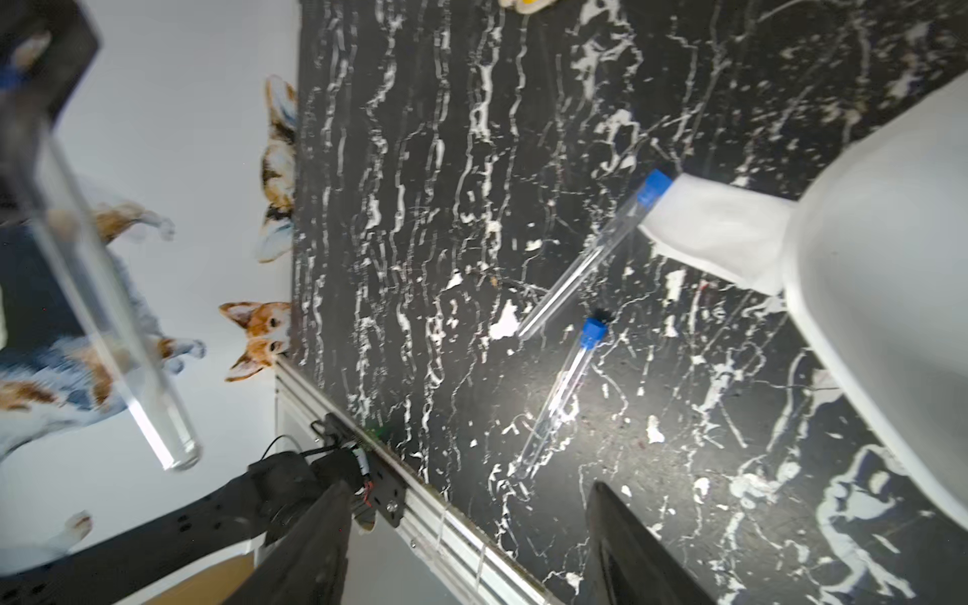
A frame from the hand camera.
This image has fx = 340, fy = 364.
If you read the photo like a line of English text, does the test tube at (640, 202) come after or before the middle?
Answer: after
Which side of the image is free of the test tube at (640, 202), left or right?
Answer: left
